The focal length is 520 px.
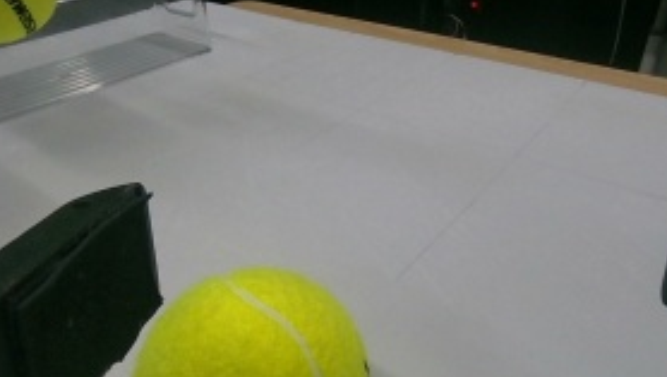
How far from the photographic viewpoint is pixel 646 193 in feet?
0.909

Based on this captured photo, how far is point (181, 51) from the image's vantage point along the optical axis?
48.1cm

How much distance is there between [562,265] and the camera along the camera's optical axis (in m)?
0.232

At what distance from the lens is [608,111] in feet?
1.192

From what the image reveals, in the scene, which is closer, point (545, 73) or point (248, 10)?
point (545, 73)

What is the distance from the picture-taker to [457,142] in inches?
13.14

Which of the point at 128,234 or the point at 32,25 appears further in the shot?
the point at 32,25

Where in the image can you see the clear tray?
(39, 49)

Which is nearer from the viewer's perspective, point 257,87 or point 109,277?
point 109,277

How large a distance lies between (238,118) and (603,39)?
1.439 meters

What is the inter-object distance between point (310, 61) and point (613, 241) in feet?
1.010

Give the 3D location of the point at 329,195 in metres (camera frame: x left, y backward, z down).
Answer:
(0.001, -0.289, 0.004)

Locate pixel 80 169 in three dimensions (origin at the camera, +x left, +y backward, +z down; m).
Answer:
(0.152, -0.325, -0.012)

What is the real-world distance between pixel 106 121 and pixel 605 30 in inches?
58.58

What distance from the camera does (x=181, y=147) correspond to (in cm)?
34.3

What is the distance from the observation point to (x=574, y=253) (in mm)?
239

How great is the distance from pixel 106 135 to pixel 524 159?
275mm

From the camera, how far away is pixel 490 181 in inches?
11.58
